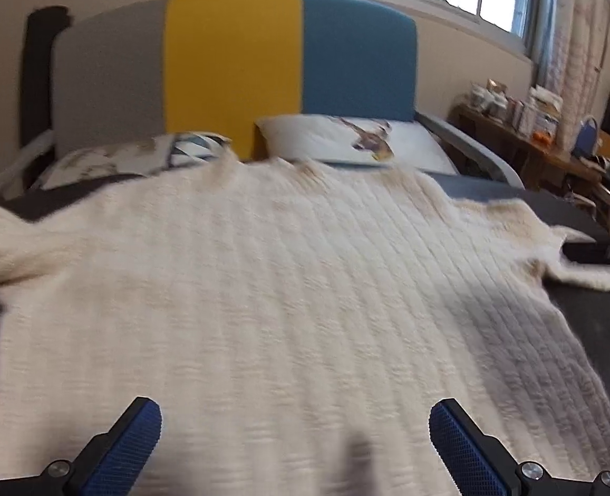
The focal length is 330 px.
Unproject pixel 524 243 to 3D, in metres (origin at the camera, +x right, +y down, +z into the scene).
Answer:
(0.251, -0.016, 0.313)

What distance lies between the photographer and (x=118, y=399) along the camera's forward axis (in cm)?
13.0

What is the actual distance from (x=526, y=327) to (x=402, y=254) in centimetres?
11.8

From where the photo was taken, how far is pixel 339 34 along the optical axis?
0.795 m

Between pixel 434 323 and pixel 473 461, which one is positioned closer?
pixel 473 461

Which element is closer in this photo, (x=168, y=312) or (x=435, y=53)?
(x=168, y=312)

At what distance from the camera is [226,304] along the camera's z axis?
0.193m

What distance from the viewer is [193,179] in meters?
0.318

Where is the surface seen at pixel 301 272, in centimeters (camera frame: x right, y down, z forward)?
(-0.3, 1.7, 22.6)

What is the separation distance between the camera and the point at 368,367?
167mm

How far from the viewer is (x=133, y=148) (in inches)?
26.63

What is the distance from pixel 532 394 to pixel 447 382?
67mm

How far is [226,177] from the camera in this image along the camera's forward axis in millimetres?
328

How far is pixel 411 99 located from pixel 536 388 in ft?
3.175

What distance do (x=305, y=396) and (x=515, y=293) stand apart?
20.6cm

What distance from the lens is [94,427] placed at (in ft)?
0.377

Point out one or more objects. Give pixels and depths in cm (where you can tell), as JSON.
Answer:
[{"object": "cluttered wooden desk", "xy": [559, 155]}, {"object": "cream ribbed knit sweater", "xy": [274, 303], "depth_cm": 19.9}]

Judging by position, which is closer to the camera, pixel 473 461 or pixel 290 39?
pixel 473 461
